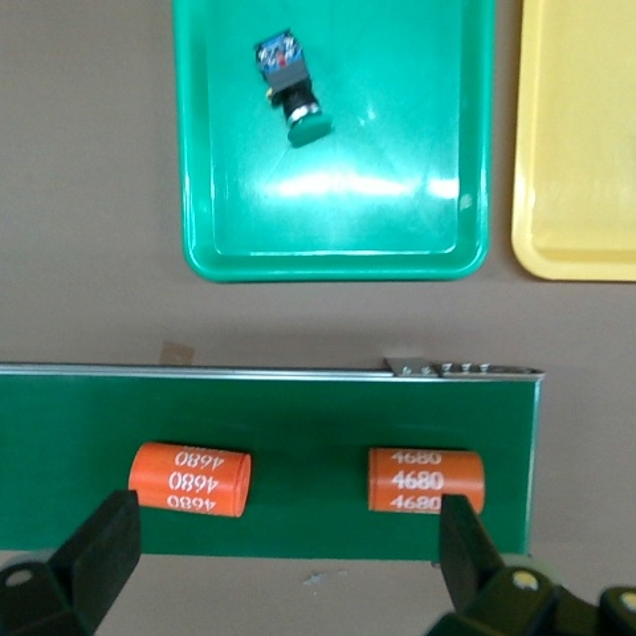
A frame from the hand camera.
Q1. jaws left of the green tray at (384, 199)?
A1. Yes

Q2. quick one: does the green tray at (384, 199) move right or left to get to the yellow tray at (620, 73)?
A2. right

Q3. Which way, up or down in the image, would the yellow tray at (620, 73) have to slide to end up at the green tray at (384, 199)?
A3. down

